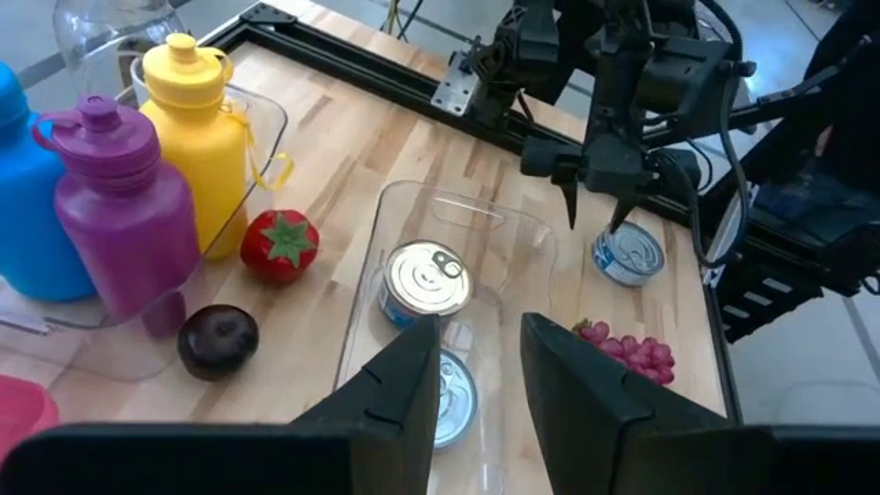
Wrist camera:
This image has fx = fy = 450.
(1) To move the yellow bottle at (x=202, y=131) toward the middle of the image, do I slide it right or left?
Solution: Right
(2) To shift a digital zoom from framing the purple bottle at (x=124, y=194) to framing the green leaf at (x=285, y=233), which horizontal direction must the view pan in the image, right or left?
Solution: Right
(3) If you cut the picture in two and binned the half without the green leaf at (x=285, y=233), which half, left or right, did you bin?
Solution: Right
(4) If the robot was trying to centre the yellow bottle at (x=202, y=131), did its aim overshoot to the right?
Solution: Yes
